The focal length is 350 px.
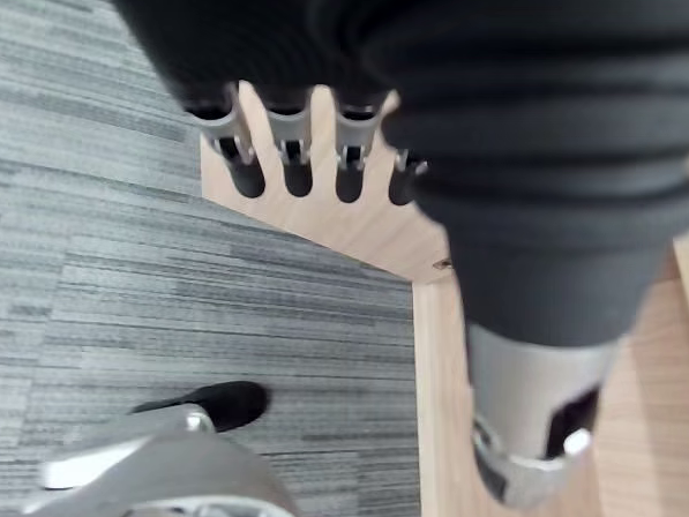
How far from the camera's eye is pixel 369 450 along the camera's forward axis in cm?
58.1

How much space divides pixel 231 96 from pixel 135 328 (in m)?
0.524

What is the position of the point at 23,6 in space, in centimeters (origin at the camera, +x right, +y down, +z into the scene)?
(-55.2, -43.4, 60.8)

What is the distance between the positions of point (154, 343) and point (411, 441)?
17.97 inches

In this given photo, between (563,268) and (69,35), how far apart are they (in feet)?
2.817

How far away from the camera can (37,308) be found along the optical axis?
1.590 ft

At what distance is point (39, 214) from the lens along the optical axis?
52.1 centimetres

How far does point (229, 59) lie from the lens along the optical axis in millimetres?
62

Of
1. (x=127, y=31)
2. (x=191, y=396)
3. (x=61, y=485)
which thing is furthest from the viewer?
(x=127, y=31)

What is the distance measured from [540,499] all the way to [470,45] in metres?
0.088

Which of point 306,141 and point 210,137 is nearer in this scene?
point 210,137

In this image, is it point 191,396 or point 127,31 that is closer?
point 191,396

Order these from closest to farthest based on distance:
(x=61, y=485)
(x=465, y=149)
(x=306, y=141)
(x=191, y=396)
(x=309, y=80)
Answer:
(x=465, y=149) → (x=309, y=80) → (x=306, y=141) → (x=61, y=485) → (x=191, y=396)

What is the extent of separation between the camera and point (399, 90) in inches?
2.02

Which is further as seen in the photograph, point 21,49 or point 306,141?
point 21,49

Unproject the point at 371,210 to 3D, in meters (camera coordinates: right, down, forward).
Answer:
(0.035, -0.062, 0.455)

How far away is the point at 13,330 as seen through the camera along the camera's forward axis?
18.43 inches

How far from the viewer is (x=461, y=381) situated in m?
0.600

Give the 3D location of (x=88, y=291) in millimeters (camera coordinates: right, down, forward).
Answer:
(-371, 48, 511)

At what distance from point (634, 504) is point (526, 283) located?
31.67 inches

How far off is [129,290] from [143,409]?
0.173m

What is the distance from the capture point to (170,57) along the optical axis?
6.3cm

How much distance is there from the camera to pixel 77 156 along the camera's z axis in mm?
564
